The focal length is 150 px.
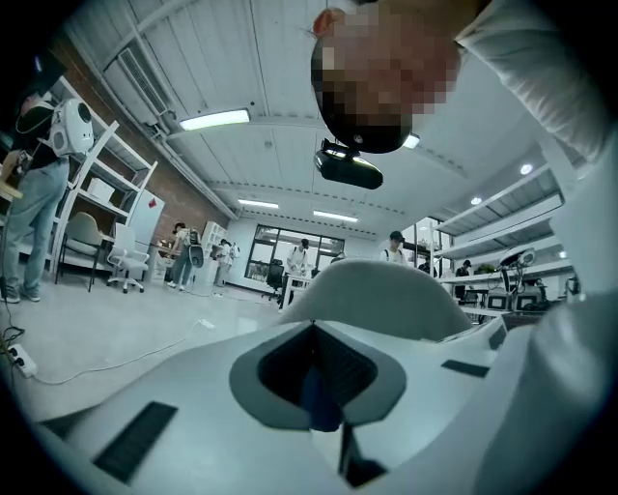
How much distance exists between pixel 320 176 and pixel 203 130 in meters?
2.413

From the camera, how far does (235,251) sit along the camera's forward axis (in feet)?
13.999

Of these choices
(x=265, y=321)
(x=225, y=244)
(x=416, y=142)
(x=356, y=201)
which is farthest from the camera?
(x=225, y=244)

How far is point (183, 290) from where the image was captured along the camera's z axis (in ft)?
7.438

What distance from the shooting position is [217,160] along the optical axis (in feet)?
8.939

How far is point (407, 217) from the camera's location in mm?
3510

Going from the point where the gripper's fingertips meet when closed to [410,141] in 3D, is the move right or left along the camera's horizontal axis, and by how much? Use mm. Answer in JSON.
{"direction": "right", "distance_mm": 1209}

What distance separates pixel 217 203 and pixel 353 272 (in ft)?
16.244

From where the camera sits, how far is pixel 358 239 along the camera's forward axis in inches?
203.37

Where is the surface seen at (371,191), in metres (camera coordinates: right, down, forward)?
(1.368, -1.243, 3.006)

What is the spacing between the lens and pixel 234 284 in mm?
4781

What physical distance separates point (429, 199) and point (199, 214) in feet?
19.490

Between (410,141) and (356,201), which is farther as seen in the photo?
(356,201)

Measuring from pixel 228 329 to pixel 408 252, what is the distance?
655.6 centimetres

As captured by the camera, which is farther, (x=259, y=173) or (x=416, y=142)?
(x=259, y=173)

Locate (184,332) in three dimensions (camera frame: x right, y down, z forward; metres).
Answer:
(-1.208, 0.819, 1.029)

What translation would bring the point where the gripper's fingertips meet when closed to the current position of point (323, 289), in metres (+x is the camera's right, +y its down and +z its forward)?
(0.014, 0.012, 0.111)

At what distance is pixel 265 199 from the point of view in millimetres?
4211

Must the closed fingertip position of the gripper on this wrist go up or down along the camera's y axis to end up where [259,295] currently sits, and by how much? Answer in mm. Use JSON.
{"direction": "down", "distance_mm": 1414}

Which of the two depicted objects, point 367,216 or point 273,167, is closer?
point 273,167

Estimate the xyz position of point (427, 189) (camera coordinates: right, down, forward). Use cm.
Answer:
(239.9, -117.8, 239.9)

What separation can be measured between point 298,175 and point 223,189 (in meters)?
2.251

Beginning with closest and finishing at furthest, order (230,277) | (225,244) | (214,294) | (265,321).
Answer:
(265,321) → (214,294) → (225,244) → (230,277)

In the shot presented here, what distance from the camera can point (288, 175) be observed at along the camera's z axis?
301.8cm

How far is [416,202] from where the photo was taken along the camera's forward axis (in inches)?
113.57

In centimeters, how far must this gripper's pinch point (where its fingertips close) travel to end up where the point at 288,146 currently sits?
282.2

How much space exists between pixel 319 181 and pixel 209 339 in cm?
327.1
